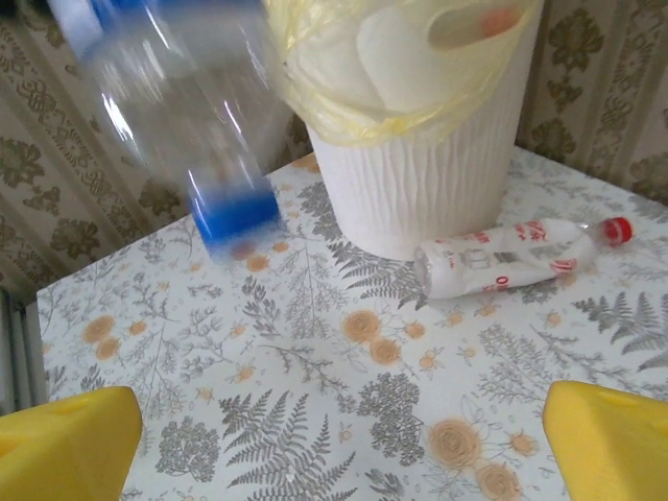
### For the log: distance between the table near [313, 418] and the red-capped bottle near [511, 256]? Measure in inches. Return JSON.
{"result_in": 10.4}

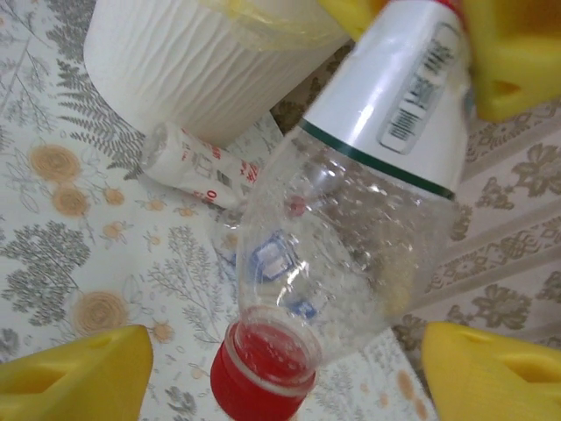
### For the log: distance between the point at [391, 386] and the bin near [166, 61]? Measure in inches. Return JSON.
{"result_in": 19.6}

